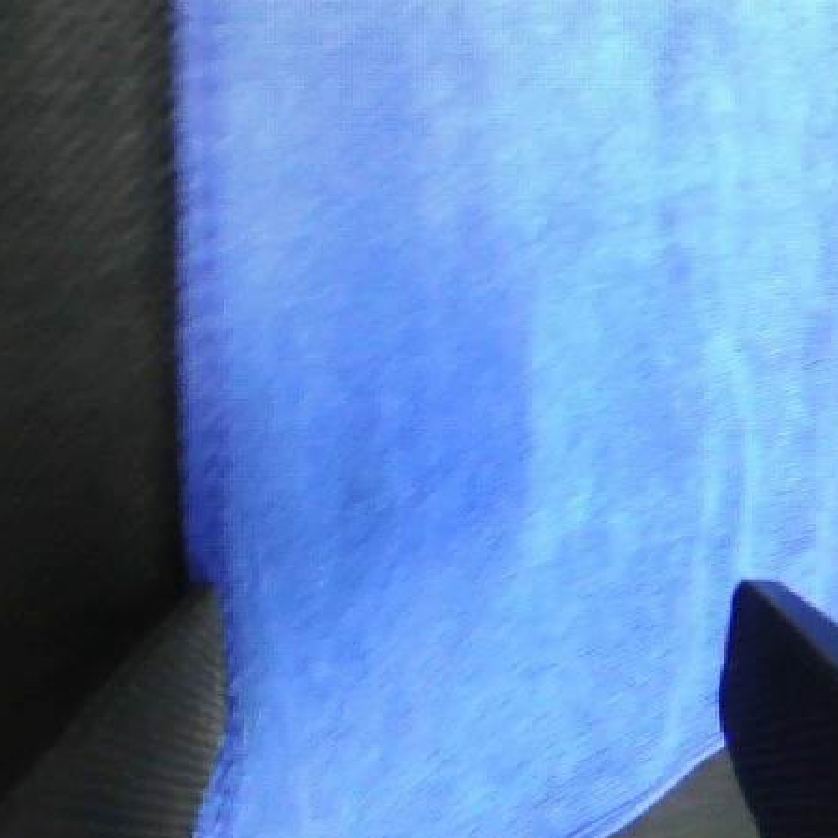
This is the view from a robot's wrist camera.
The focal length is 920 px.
Is the towel @ (598, 312) on the gripper's right or left side?
Options: right | left
right
Would the towel @ (598, 312) remain out ahead of the end effector after it moves 130 mm forward?
Options: No | Yes
No
